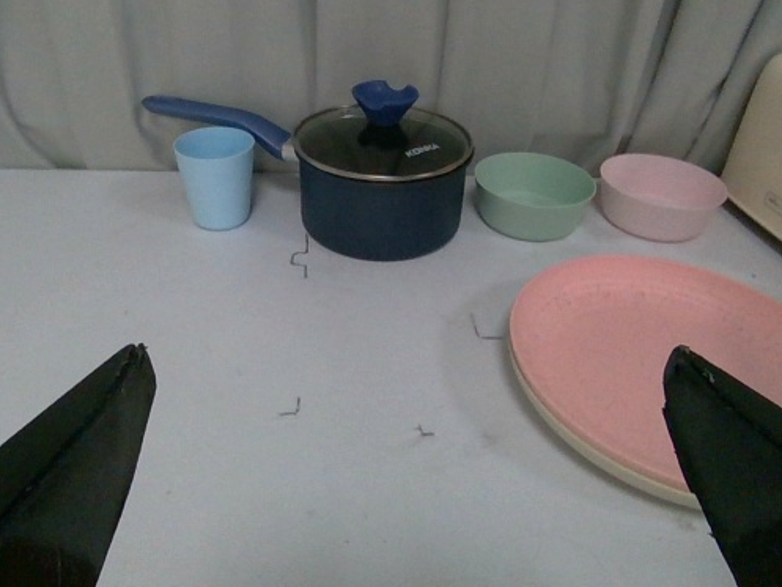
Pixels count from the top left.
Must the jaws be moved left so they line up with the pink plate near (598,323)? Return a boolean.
false

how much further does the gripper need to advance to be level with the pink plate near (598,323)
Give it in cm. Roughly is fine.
roughly 30 cm

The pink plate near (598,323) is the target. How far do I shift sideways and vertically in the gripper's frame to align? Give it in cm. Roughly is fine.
right by 20 cm and down by 25 cm

